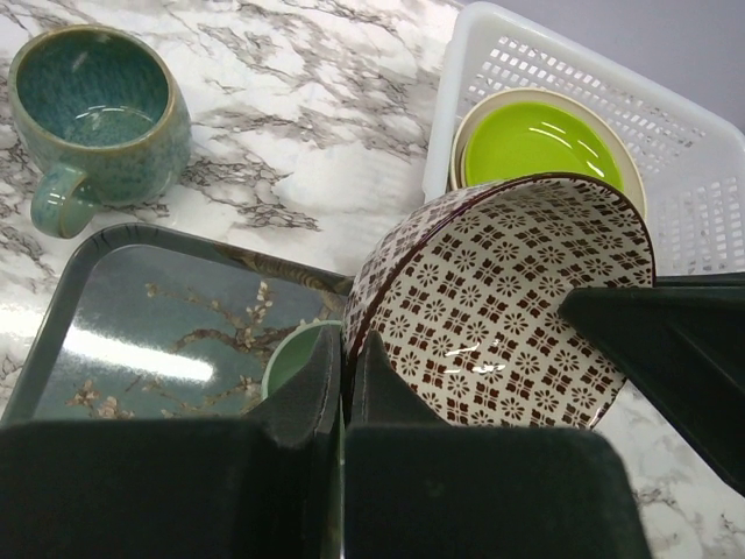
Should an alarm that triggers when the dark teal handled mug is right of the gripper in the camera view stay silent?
yes
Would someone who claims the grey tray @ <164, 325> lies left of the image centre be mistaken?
no
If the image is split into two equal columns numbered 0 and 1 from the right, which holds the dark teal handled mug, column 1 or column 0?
column 1
